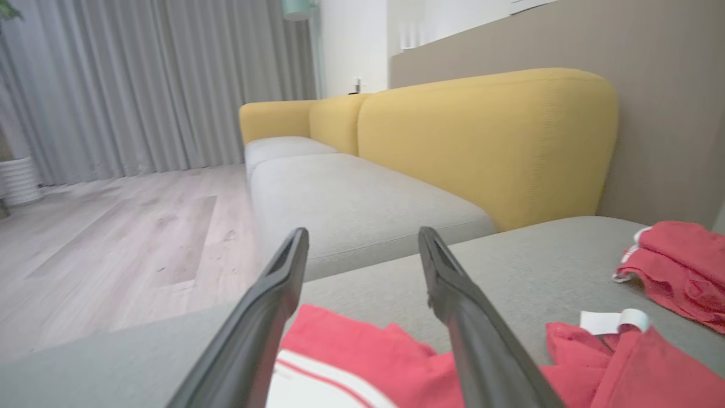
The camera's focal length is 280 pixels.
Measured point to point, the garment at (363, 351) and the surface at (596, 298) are 290 millimetres apart.
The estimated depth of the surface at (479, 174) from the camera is 777 millimetres.
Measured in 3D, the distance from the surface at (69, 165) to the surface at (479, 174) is 3811 millimetres.
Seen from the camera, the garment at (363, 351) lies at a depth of 201 millimetres.
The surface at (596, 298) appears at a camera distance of 310 millimetres.
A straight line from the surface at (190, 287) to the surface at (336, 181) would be 681 millimetres long.
